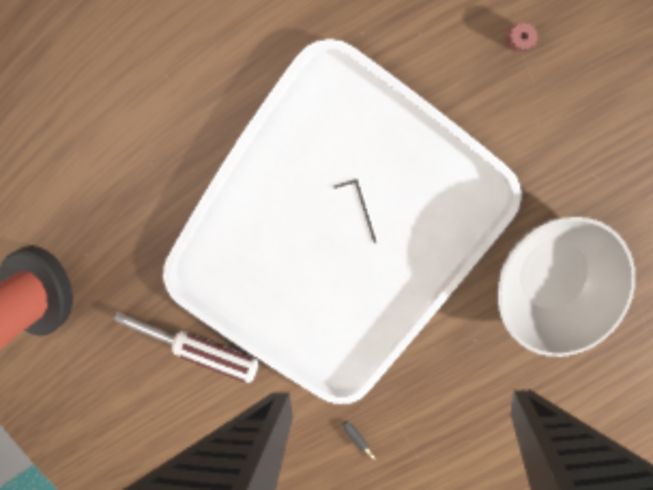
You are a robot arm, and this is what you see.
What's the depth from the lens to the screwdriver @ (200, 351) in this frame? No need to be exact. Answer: 17 inches
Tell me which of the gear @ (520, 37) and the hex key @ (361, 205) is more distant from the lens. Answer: the hex key
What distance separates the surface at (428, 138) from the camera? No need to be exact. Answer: 15 inches
